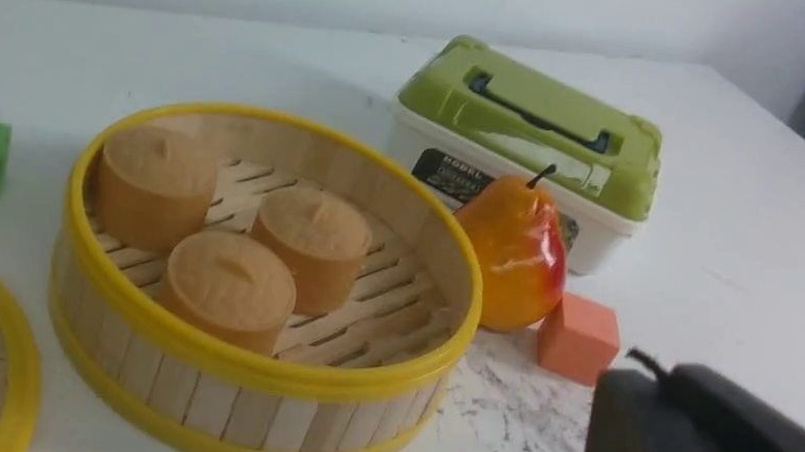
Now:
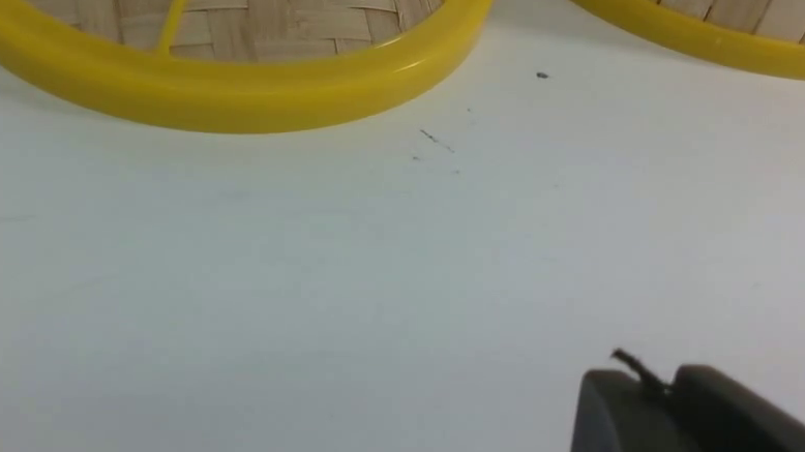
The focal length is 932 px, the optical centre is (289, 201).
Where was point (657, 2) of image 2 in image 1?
[181, 423]
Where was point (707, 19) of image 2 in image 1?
[222, 439]
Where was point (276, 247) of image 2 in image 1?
out of view
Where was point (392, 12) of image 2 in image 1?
out of view
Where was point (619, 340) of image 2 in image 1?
out of view
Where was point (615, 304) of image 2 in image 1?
out of view
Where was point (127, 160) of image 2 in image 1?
out of view
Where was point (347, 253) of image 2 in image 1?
out of view
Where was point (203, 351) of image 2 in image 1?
out of view
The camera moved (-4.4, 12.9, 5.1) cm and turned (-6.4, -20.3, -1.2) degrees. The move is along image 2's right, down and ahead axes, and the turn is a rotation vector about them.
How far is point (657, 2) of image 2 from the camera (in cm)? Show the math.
Match in image 1: (181, 423)
Lens distortion: small
With the camera's turn undone = (181, 423) rotated by (6.4, 20.3, 1.2) degrees = (512, 319)
Disparity in y = 319 - 2 = 317 px
Pixels from centre = 319 - 201 = 118 px
Depth = (focal length * move down - pixels from centre * move ahead) / disparity = (932 * 12.9 - 118 * 5.1) / 317 = (12022.8 - 601.8) / 317 = 11421 / 317 = 36.0 cm
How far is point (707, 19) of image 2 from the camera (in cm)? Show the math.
Match in image 1: (222, 439)
Lens distortion: small
With the camera's turn undone = (222, 439) rotated by (6.4, 20.3, 1.2) degrees = (554, 339)
Disparity in y = 339 - 19 = 320 px
Pixels from centre = 339 - 201 = 138 px
Depth = (focal length * move down - pixels from centre * move ahead) / disparity = (932 * 12.9 - 138 * 5.1) / 320 = (12022.8 - 703.8) / 320 = 11319 / 320 = 35.4 cm
